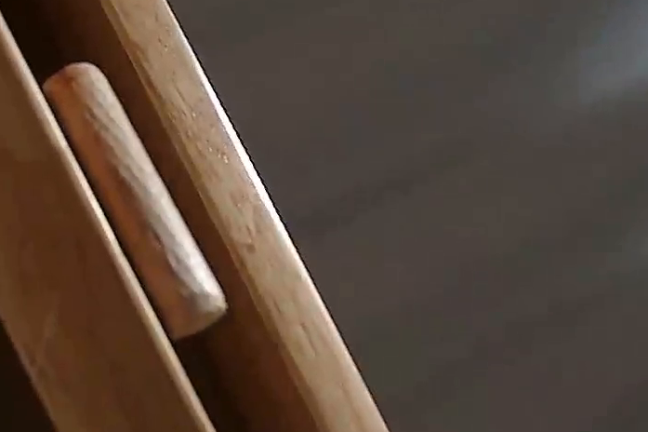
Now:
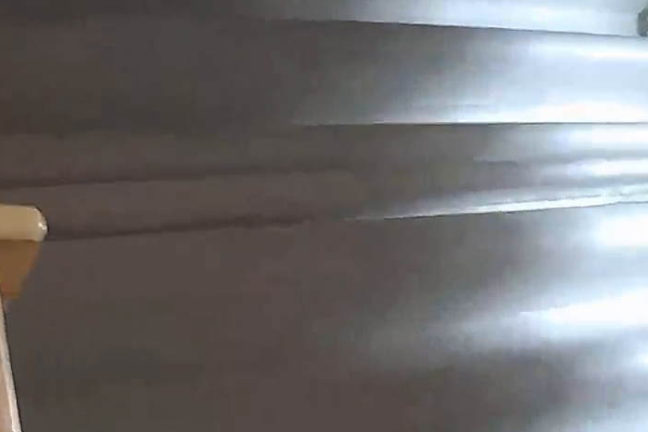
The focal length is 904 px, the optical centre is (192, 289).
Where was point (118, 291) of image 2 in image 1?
out of view
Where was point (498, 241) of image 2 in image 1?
out of view
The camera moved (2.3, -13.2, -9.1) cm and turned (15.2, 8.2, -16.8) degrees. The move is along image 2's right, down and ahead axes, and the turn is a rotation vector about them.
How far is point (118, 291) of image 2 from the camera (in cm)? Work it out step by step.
Match in image 1: out of view, so can't triangulate
Depth ~ 122.9 cm
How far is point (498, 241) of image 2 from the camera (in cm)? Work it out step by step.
Match in image 1: out of view, so can't triangulate
Depth ~ 149.7 cm
